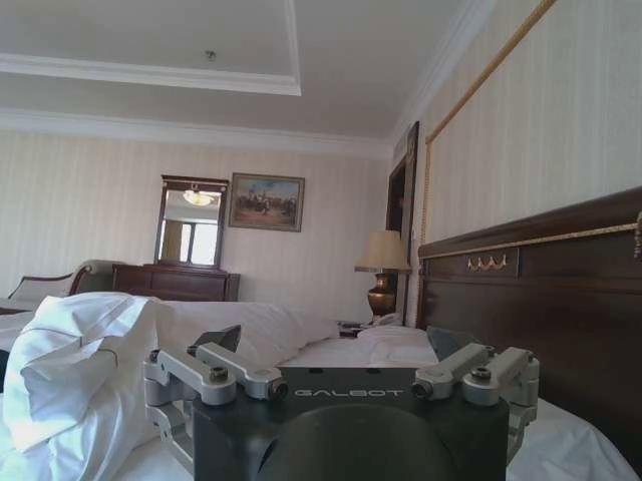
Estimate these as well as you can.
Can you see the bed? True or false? true
